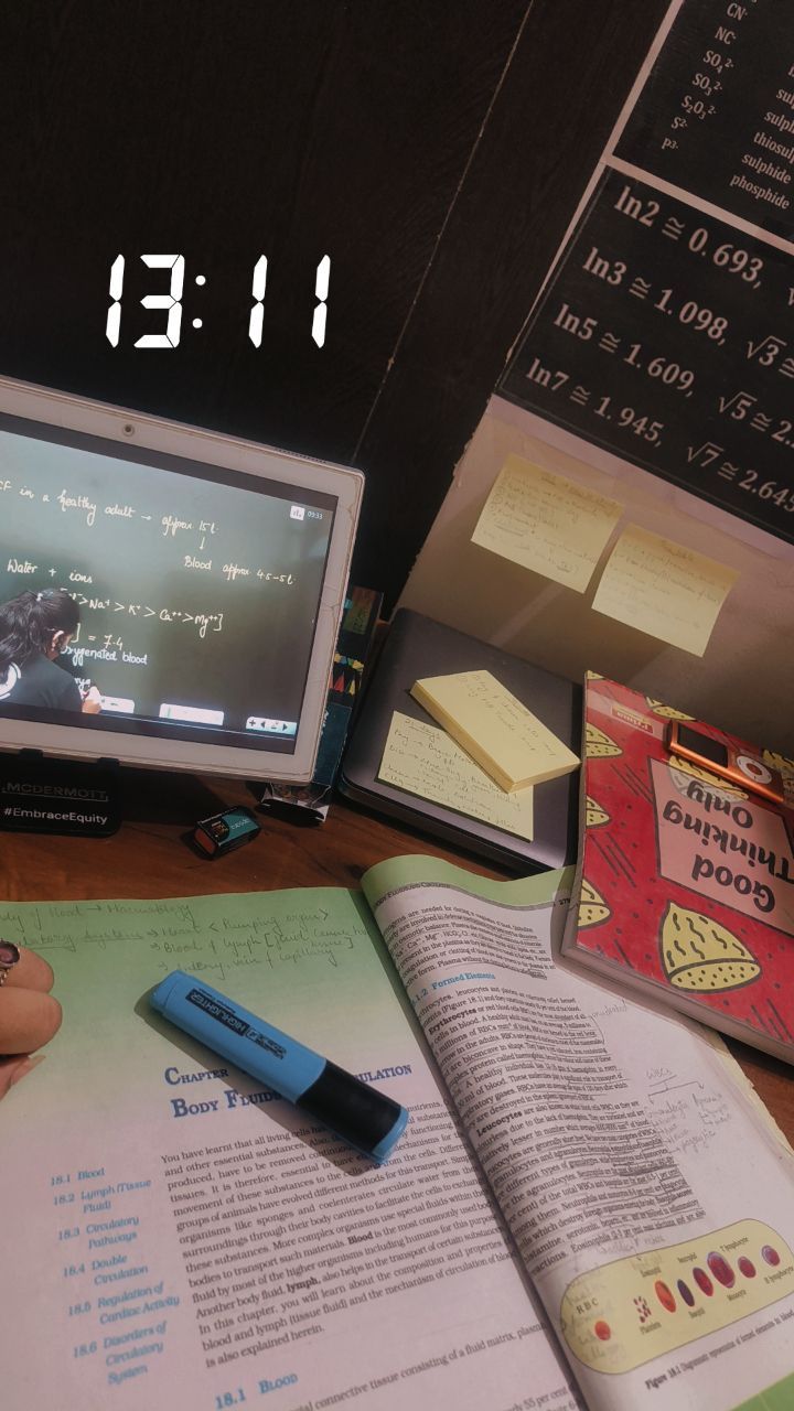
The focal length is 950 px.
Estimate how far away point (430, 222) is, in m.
0.468
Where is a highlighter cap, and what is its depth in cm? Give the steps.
Pixel: (355, 1111)
Opposite edges: (312, 1083), (397, 1140)
Apparent size = √((397 − 312)² + (1140 − 1083)²) = 102 px
True size ≈ 3.8 cm
Distance = focal length × true size ÷ apparent size = 950 × 3.8 ÷ 102 = 35.4 cm
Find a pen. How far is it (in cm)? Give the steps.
Pixel: (282, 1064)
Opposite edges: (159, 986), (398, 1138)
Apparent size = √((398 − 159)² + (1138 − 986)²) = 283 px
True size ≈ 10.7 cm
Distance = focal length × true size ÷ apparent size = 950 × 10.7 ÷ 283 = 35.9 cm
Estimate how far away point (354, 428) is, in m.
0.536
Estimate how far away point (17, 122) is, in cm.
43.0
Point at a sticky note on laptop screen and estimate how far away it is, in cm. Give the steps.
Pixel: (495, 729)
Opposite edges: (426, 678), (567, 774)
Apparent size = √((567 − 426)² + (774 − 678)²) = 171 px
True size ≈ 9.6 cm
Distance = focal length × true size ÷ apparent size = 950 × 9.6 ÷ 171 = 53.3 cm
